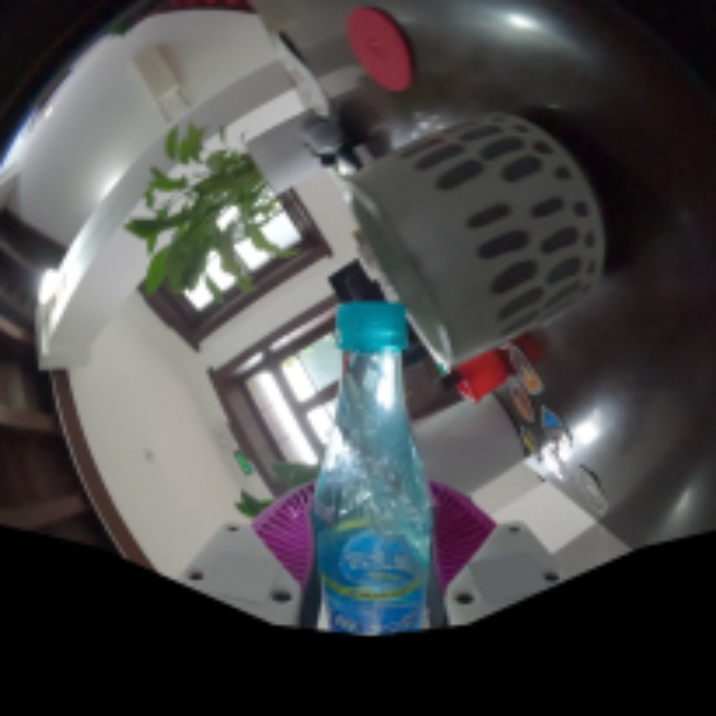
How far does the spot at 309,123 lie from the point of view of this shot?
0.28 m
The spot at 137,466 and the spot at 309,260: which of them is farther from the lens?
the spot at 309,260
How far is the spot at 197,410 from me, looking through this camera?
3.60 m
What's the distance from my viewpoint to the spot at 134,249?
1.06 m
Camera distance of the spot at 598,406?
0.14 m
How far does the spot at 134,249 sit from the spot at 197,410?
3.01 m
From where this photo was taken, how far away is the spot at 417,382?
3.74 m
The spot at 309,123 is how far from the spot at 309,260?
3.17 m
